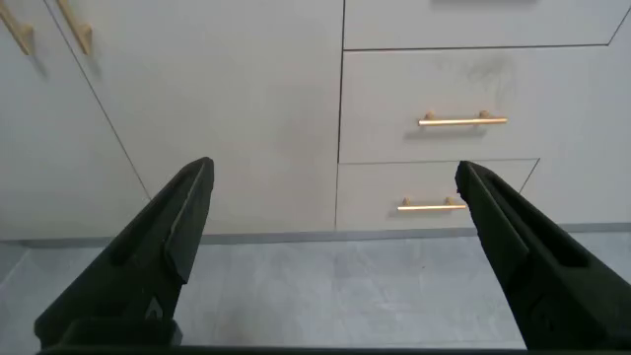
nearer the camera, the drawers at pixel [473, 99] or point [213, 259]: The drawers at pixel [473, 99]
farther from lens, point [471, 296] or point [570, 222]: Point [570, 222]
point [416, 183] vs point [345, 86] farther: Point [416, 183]
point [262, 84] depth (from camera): 55 centimetres
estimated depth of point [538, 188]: 84 centimetres
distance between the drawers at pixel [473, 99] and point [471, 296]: 46 centimetres
